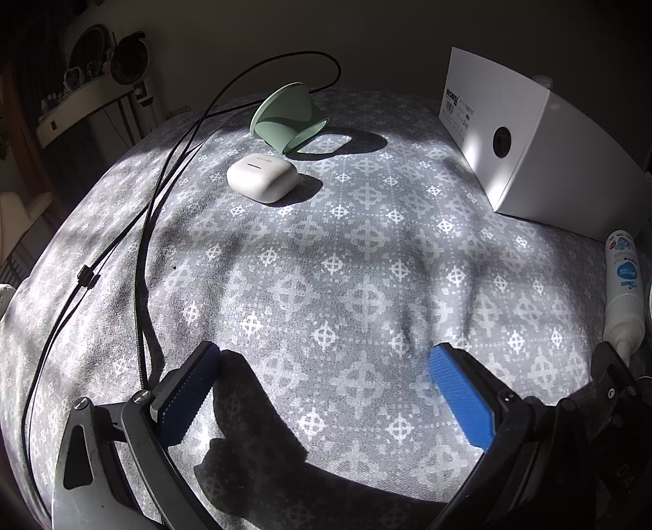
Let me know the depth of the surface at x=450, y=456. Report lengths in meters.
It's roughly 0.076 m from the lens.

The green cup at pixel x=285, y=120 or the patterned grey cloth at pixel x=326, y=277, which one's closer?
That would be the patterned grey cloth.

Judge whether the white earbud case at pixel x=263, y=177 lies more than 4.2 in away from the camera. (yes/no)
Yes.

